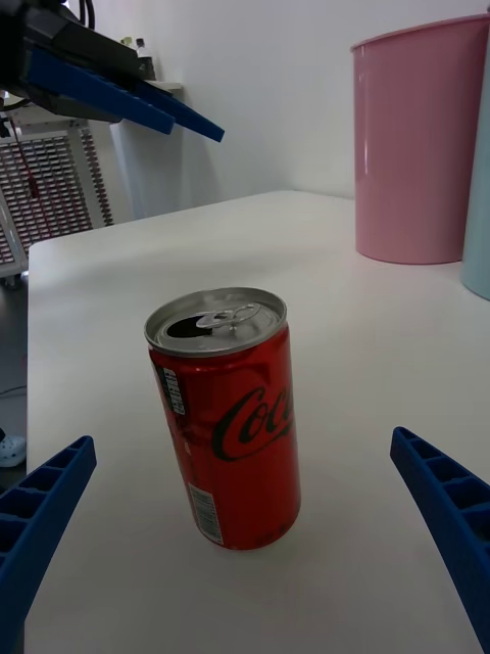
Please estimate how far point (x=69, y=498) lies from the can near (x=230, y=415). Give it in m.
0.055 m
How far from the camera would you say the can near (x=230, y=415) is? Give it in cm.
13.4 cm
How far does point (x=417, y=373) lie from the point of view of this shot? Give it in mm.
267 mm
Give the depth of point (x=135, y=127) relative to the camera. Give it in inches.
77.4 in
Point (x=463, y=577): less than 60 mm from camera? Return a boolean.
False
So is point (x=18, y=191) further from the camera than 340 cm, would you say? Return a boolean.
False
